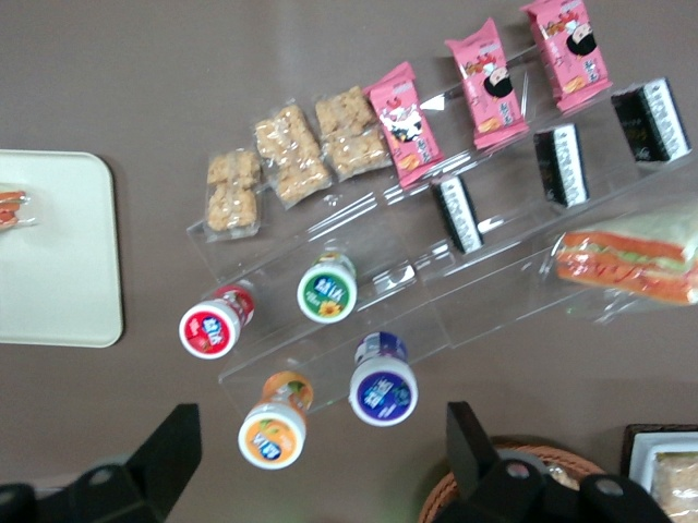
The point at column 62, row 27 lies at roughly 52cm from the camera.
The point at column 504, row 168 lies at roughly 53cm from the camera.
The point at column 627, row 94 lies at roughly 39cm from the camera.
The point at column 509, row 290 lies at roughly 56cm from the camera.
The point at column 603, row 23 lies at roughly 49cm from the camera.
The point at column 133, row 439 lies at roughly 63cm from the camera.
